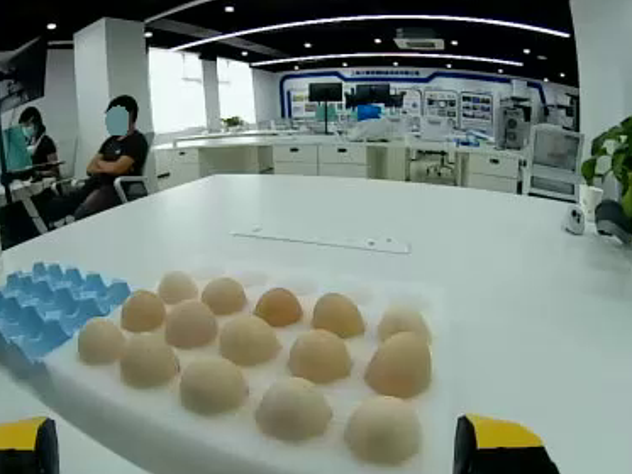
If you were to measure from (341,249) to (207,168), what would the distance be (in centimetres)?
320.3

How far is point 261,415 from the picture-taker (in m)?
0.18

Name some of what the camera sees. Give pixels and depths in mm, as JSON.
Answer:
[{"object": "flat strip", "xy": [321, 242], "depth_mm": 569}, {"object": "white tray", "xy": [216, 456], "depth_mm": 166}, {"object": "blue egg tray", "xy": [43, 302], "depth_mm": 305}]

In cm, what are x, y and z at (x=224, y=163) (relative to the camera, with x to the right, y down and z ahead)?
(-96.8, -80.5, 372.5)

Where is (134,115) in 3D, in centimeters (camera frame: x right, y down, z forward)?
(-129.6, -92.1, 229.2)

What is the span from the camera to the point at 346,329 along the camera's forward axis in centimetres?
26.3

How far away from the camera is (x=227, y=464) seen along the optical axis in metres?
0.16

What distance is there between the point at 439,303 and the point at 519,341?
101 millimetres

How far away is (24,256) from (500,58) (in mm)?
7839

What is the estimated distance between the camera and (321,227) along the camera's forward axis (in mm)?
640

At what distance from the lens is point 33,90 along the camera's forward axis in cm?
130.9

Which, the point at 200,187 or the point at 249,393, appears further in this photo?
the point at 200,187

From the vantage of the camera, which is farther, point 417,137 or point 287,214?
point 417,137

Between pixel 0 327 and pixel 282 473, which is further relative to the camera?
pixel 0 327

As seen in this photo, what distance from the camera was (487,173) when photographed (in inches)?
98.32

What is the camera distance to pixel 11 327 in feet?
0.82

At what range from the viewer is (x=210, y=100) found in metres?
6.50

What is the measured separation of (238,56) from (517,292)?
23.774 ft
